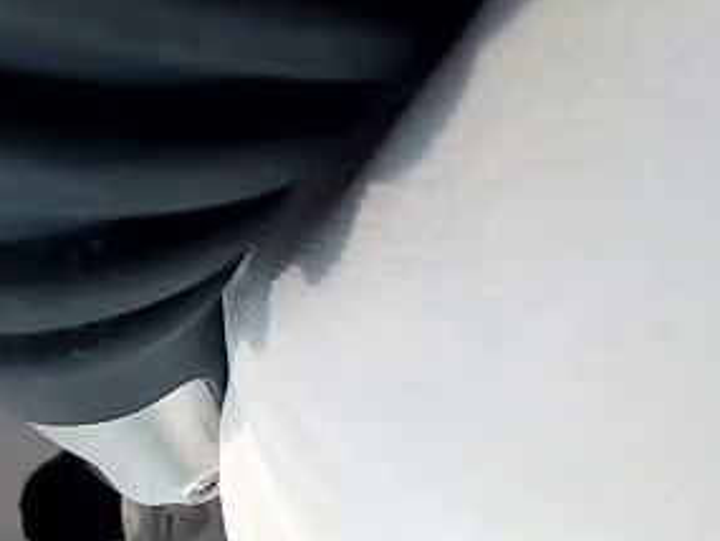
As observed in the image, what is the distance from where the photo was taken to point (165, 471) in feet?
0.427

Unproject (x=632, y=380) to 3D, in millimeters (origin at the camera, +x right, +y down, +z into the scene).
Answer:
(28, 12, 76)

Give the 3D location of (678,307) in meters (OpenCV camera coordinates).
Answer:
(0.031, 0.004, 0.071)

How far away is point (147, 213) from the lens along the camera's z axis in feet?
0.239

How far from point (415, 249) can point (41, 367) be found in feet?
0.131

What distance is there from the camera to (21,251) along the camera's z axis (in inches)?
2.75

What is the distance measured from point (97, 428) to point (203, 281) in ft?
0.119

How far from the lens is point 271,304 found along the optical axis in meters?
0.090

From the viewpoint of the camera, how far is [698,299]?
0.230 ft

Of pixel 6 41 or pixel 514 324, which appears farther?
pixel 514 324

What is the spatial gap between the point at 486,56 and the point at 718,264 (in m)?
0.029

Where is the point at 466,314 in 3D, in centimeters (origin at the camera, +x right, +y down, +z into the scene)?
(1.1, 0.5, 7.9)

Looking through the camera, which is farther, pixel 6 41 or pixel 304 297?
pixel 304 297

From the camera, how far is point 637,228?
0.068 m

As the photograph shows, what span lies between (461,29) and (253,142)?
20mm

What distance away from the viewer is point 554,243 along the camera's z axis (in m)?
0.072

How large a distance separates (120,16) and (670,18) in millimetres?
38

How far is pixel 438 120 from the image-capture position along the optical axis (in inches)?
2.66

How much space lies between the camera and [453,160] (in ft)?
0.229
